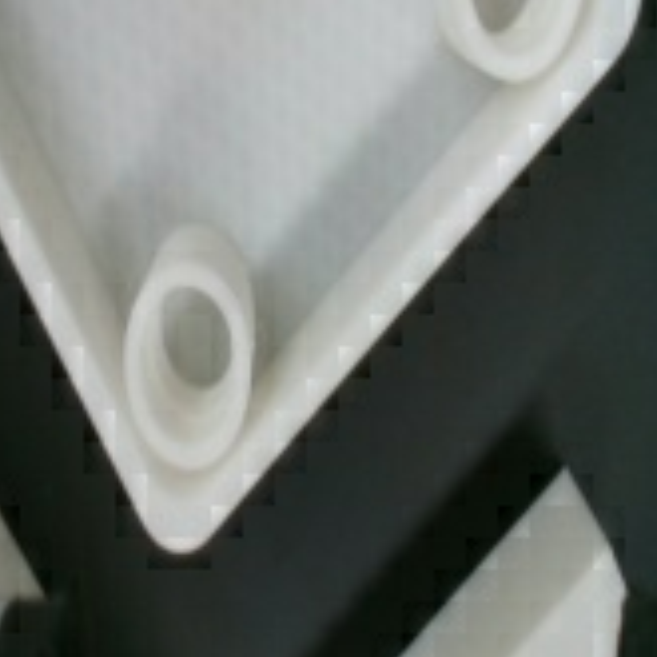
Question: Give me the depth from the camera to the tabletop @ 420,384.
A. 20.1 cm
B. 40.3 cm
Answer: A.

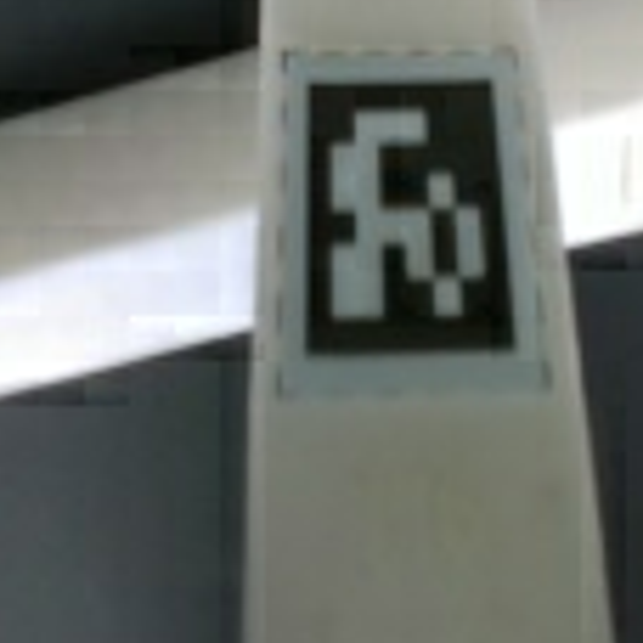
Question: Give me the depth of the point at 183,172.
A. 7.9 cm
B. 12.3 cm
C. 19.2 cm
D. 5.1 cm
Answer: C.

